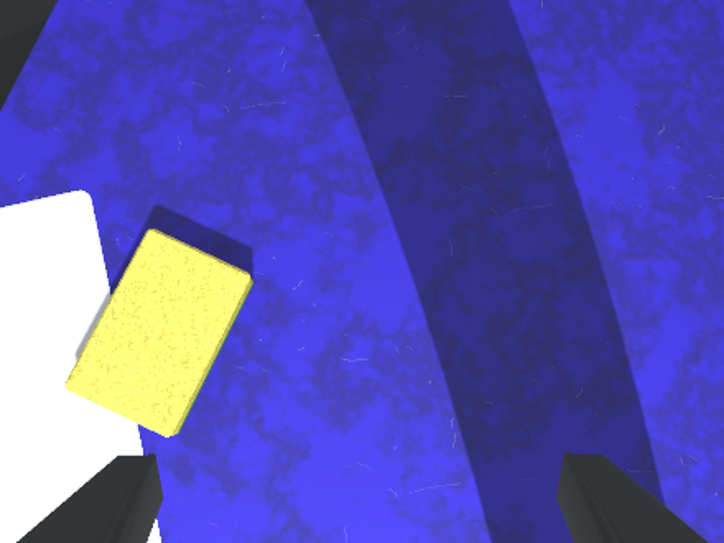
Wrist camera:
The surface at (x=593, y=297) lies at a distance from the surface at (x=323, y=371) of about 7.6 in.
The camera sees the surface at (x=418, y=473) at a depth of 16.0 in.
The 3D distance between the sponge located at (x=160, y=333) and the surface at (x=152, y=190) comes to 4.2 in.
A string stretched from the surface at (x=418, y=473) to the surface at (x=170, y=430) would measure 6.3 in.
